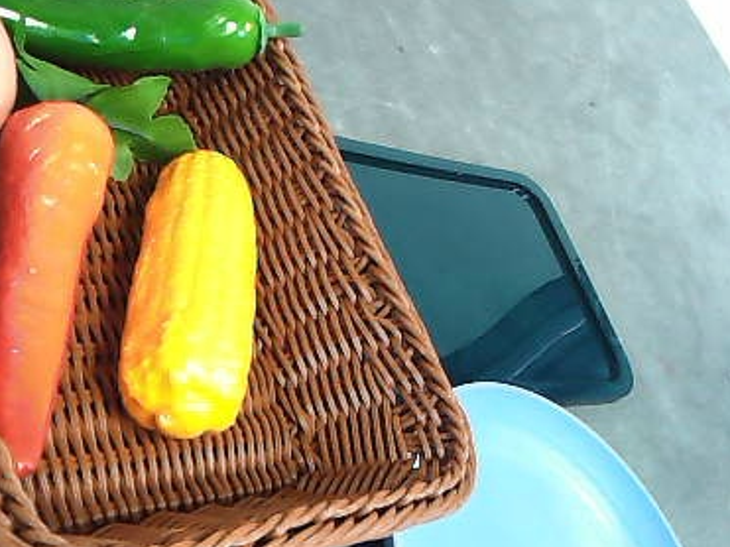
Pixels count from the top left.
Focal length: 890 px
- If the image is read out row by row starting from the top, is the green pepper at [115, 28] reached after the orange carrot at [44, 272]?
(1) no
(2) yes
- (1)
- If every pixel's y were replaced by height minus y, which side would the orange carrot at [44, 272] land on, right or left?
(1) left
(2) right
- (1)
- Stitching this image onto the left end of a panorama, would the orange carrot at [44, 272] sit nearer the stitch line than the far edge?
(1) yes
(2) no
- (2)
